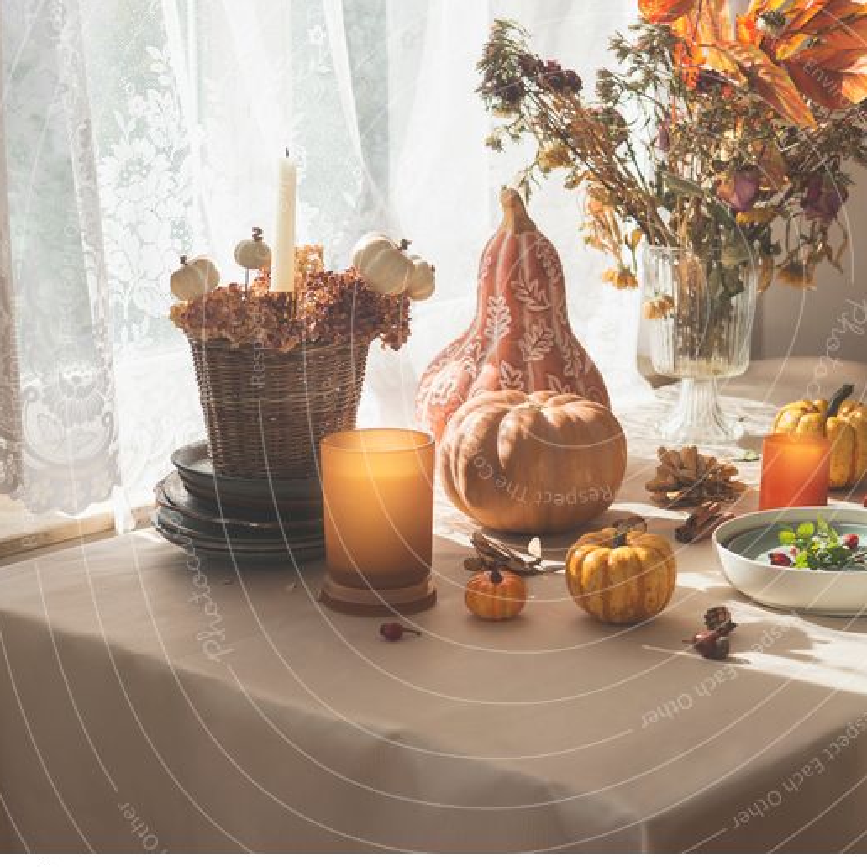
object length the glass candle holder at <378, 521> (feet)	0.5
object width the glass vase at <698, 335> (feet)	0.3
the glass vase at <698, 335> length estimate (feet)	0.6
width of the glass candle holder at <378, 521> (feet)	0.3
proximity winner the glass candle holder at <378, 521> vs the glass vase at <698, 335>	glass candle holder
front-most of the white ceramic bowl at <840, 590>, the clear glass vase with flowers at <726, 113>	white ceramic bowl
